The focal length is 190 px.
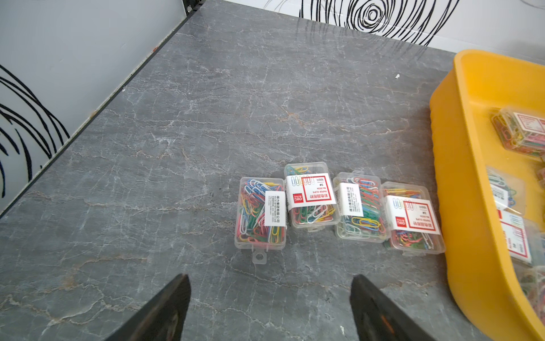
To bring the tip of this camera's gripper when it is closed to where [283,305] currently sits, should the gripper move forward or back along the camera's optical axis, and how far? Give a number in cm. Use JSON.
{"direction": "forward", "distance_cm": 8.4}

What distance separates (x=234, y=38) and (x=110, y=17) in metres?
0.206

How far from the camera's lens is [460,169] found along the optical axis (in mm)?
198

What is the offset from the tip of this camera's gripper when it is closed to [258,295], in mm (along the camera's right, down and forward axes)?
(-12, 59, 86)

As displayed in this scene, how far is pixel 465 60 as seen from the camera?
0.278 metres

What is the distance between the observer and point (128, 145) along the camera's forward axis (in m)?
0.249

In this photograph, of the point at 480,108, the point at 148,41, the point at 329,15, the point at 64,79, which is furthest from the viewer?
the point at 329,15

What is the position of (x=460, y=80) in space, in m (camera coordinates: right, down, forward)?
(0.238, -0.108, 0.239)

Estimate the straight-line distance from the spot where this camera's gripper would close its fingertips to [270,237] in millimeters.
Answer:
91

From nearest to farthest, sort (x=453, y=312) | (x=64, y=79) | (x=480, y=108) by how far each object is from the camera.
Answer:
(x=453, y=312)
(x=64, y=79)
(x=480, y=108)

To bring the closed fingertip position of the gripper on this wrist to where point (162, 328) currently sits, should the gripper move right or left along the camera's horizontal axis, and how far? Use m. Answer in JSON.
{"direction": "left", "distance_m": 0.041}

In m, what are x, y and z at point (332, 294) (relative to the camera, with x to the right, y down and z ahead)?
(0.060, 0.111, 0.186)

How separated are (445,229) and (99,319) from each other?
0.345 meters

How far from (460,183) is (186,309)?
0.855 feet

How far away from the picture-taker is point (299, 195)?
0.667ft

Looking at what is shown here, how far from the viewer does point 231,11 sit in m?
0.428

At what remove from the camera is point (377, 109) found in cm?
31.2

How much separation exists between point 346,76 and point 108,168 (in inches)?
15.26

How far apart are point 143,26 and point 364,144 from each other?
1.545 ft

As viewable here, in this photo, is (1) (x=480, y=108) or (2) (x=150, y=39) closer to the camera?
(1) (x=480, y=108)

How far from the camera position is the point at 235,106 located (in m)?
0.293

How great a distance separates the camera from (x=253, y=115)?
0.942 feet

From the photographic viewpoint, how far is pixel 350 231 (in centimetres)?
19.7

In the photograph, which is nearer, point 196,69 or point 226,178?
point 226,178

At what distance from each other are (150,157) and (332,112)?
0.878 feet

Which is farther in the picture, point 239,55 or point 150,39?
point 150,39

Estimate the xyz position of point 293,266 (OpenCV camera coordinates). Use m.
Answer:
(0.023, 0.090, 0.195)
